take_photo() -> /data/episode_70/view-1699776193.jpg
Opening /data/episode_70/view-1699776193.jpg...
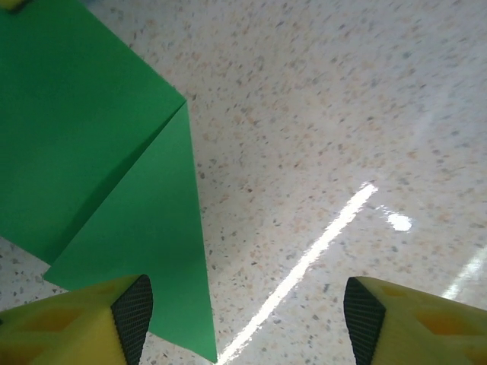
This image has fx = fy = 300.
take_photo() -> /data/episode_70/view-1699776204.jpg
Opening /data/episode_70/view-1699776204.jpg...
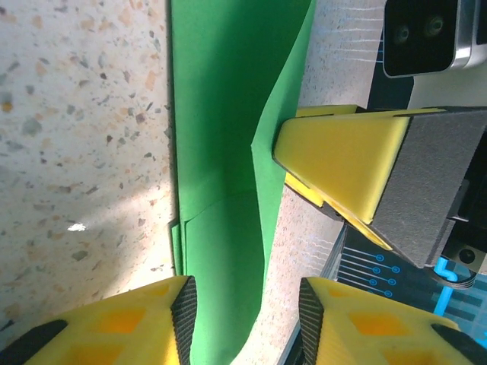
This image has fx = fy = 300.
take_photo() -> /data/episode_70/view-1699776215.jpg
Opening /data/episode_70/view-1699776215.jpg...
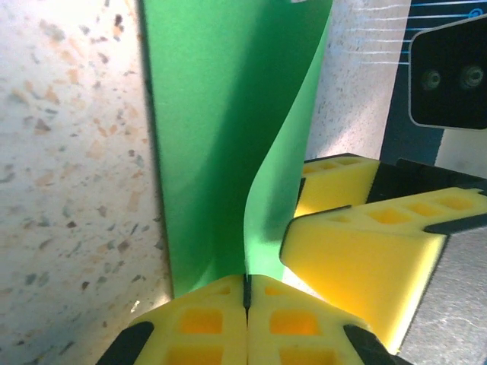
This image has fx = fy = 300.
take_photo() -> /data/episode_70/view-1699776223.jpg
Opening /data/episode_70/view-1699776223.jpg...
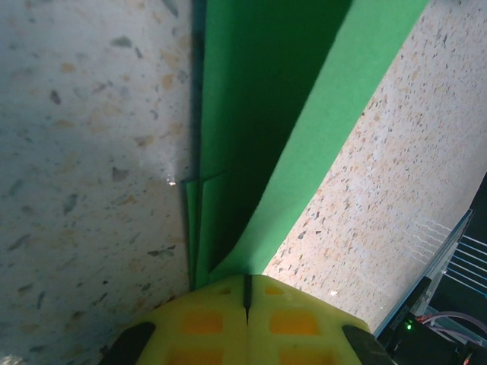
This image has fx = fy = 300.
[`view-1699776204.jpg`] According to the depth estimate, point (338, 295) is 7.5 cm from the camera.
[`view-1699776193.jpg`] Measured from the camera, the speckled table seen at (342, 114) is 17.3 cm away.
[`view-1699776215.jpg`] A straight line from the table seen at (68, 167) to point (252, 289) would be 5.2 cm long.
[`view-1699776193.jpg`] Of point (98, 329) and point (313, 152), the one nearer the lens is point (98, 329).
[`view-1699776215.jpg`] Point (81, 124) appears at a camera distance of 5.7 cm.
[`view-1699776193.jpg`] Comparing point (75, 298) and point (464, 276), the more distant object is point (464, 276).
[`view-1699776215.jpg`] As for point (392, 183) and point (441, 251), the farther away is point (392, 183).
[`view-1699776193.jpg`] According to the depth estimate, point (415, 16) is 18.1 cm from the camera.
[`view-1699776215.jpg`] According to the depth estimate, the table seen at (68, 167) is 5.7 cm from the camera.
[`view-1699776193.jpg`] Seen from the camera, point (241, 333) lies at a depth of 16.3 cm.
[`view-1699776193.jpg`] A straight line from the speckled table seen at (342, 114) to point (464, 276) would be 12.8 cm long.
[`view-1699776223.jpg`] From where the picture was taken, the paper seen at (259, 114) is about 6.1 cm away.
